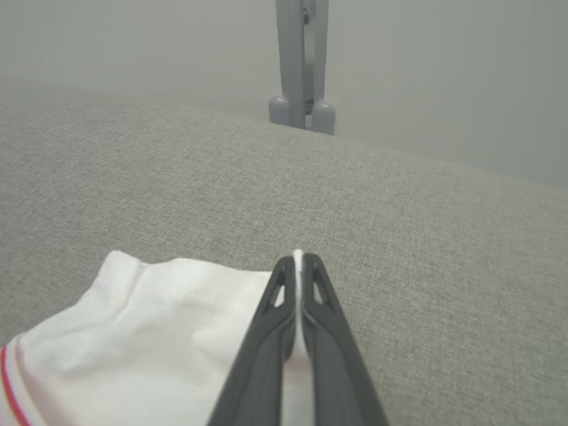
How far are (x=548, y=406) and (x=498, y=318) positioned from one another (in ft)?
0.13

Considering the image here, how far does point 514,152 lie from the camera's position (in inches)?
17.81

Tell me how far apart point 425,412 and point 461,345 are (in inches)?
1.46

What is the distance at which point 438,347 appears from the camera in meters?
0.14

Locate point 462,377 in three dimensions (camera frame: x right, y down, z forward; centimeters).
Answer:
(7.7, 7.1, 12.7)

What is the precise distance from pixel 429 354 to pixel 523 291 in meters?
0.07

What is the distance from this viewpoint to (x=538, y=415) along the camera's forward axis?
114 mm

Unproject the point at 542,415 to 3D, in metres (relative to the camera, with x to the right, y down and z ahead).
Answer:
(0.104, 0.081, 0.114)

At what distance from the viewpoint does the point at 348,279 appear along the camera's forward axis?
0.545 ft

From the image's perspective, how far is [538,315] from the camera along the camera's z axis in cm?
14.6

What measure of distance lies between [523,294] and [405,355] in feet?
0.25

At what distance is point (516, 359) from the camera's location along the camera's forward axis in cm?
13.1

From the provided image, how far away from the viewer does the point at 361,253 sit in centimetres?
17.5

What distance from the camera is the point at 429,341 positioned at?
14.1 centimetres

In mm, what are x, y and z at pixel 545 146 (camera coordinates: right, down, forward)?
(364, -94, 427)

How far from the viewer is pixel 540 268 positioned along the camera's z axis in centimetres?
16.7
